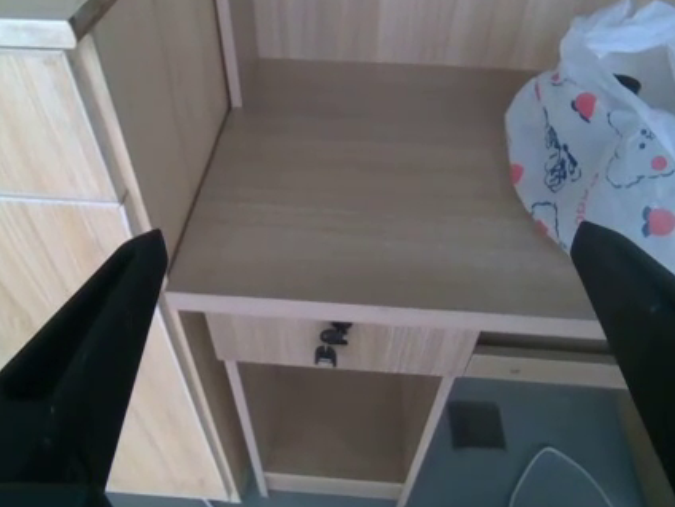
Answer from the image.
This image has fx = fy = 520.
**Question:** At what distance from the camera does the spot at pixel (185, 496) appear? A rough figure will do.
**Answer:** 859 mm

**Question:** Estimate the true distance between the spot at pixel (478, 506) and the spot at pixel (185, 496). A rough figure will do.
**Answer:** 520 mm

**Question:** I'd like the distance from the camera to the spot at pixel (50, 255). A rough figure will do.
**Answer:** 445 mm

**Question:** Distance from camera: which is greater, the spot at pixel (144, 405) or the spot at pixel (97, 126)?
**Answer:** The spot at pixel (144, 405)

**Question:** How far is the spot at pixel (144, 405) away from the spot at pixel (50, 255)? A rough figure will do.
**Answer:** 265 mm

**Question:** distance from camera to the spot at pixel (247, 50)? A rough figure will do.
**Answer:** 658 mm

**Question:** What's the range from the camera to the spot at pixel (328, 287)? A rough figure will do.
**Answer:** 484 mm

**Question:** Under 500 mm from the camera, the spot at pixel (478, 506)? Write 1 for yes and 0 for no.
**Answer:** 0

